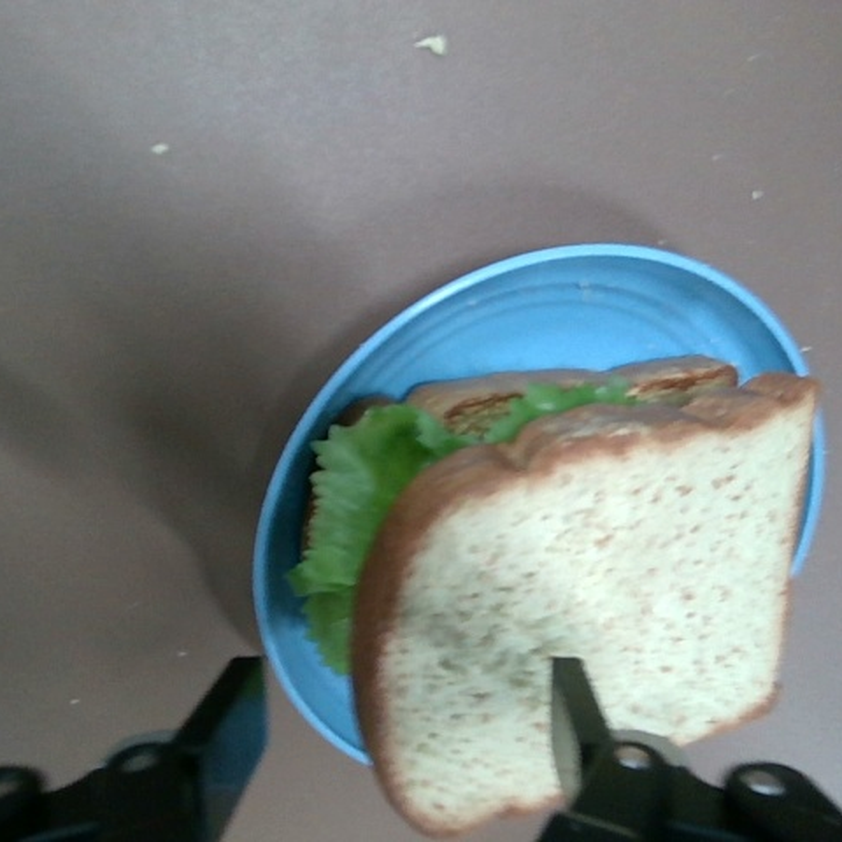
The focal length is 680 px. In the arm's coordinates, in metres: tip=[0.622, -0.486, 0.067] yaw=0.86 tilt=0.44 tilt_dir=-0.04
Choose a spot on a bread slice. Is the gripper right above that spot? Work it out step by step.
Bread slice: pixel (621, 539)
Spot straight below the gripper: (406, 685)
Offset right in the image ≈ 0.055 m
Offset up in the image ≈ 0.029 m
Image right, in the arm's axes = (cos(yaw), sin(yaw)) = (cos(0.86), sin(0.86)) = (0.652, 0.758)
Image up, in the arm's axes = (-sin(yaw), cos(yaw)) = (-0.758, 0.652)
Move = offset right × image right + offset up × image up = 0.055 × (0.652, 0.758) + 0.029 × (-0.758, 0.652) = (0.014, 0.061) m
New position = tip + move = (0.622, -0.486) + (0.014, 0.061) = (0.636, -0.425) m
Length of the move = √(0.014² + 0.061²) = 0.063 m
Lined up (within 0.02 m)? 0.063 ≥ 0.02, so no
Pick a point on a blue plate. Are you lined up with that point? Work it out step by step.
Blue plate: pixel (574, 306)
Spot straight below the gripper: (406, 685)
Offset right in the image ≈ 0.072 m
Offset up in the image ≈ 0.071 m
Image right, in the arm's axes = (cos(yaw), sin(yaw)) = (cos(0.86), sin(0.86)) = (0.652, 0.758)
Image up, in the arm's axes = (-sin(yaw), cos(yaw)) = (-0.758, 0.652)
Move = offset right × image right + offset up × image up = 0.072 × (0.652, 0.758) + 0.071 × (-0.758, 0.652) = (-0.007, 0.101) m
New position = tip + move = (0.622, -0.486) + (-0.007, 0.101) = (0.615, -0.385) m
Length of the move = √((-0.007)² + 0.101²) = 0.101 m
Lined up (within 0.02 m)? 0.101 ≥ 0.02, so no
